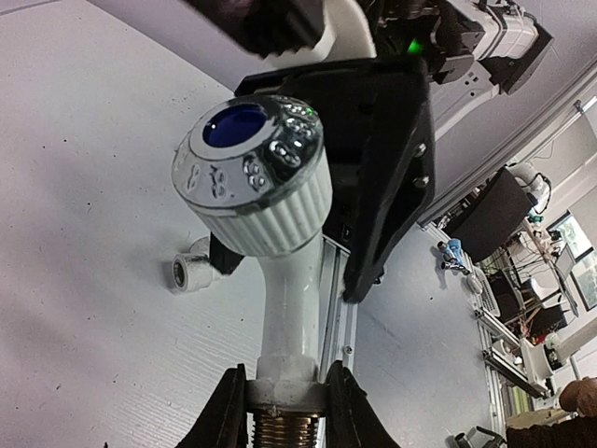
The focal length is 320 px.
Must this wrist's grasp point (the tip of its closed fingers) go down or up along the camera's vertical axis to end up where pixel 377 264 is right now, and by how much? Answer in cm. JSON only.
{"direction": "up", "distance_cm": 3.3}

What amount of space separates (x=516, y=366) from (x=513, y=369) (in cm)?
7.1

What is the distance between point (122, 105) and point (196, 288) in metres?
0.302

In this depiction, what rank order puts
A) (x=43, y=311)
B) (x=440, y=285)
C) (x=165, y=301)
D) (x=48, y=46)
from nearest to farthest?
(x=43, y=311), (x=165, y=301), (x=48, y=46), (x=440, y=285)

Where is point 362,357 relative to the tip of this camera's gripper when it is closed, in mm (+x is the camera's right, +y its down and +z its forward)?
(94, 131, 289)

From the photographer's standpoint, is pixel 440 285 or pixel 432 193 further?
pixel 440 285

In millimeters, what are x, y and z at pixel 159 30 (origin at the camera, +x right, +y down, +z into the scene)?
(-287, -414, 575)

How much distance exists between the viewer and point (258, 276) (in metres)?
0.383

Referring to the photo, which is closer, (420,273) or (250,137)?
(250,137)

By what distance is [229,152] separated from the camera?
0.081 metres

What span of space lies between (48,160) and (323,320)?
0.385 meters

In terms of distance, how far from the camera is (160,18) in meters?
0.559

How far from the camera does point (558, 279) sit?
1613 millimetres

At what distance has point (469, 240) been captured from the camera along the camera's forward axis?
1.311 metres

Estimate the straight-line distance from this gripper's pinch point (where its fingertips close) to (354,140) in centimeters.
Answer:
10.6

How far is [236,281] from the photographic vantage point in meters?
0.358

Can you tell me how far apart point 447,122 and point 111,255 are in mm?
464

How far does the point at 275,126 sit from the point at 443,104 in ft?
1.366

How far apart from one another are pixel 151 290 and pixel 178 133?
255 millimetres

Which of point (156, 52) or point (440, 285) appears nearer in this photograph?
point (156, 52)

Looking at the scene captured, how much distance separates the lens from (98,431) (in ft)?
0.591

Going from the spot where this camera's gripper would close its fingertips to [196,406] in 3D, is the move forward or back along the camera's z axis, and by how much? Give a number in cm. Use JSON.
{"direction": "forward", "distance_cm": 15.0}

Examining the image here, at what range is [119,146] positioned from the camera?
1.193ft

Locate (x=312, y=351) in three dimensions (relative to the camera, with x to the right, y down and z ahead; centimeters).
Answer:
(0.6, 4.0, 8.9)

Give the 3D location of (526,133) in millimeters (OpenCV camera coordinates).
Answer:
(529, -190, 561)

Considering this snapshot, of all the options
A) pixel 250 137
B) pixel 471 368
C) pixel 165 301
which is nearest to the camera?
pixel 250 137

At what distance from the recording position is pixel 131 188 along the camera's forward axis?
0.341 m
